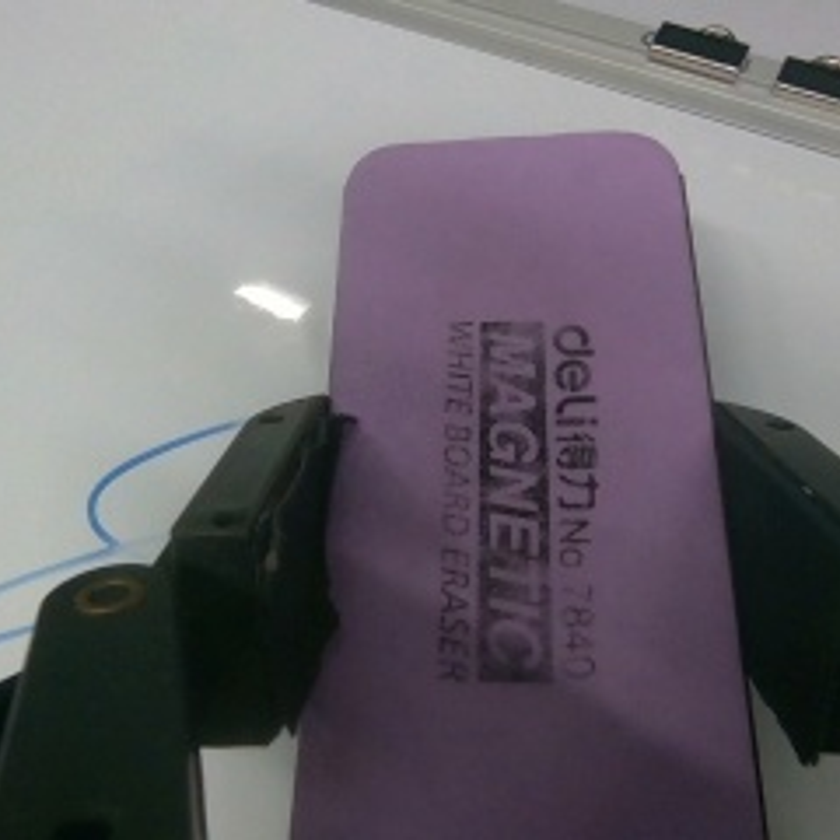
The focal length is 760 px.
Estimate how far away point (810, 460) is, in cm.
7.7
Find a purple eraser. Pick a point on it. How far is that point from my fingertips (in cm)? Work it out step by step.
Where the fingertips would meet: at (500, 464), depth ≈ 11.2 cm
Purple eraser: at (526, 712), depth ≈ 7.6 cm
Ahead = object depth − fingertip depth = 7.6 − 11.2 = -3.6 cm
Right of the fingertips ≈ 0.0 cm
Down from the fingertips ≈ 2.3 cm
Distance = √(ahead² + right² + down²) = √((-3.6)² + 0.0² + 2.3²) = 4.3 cm
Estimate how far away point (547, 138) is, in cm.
9.9
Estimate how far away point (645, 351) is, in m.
0.09
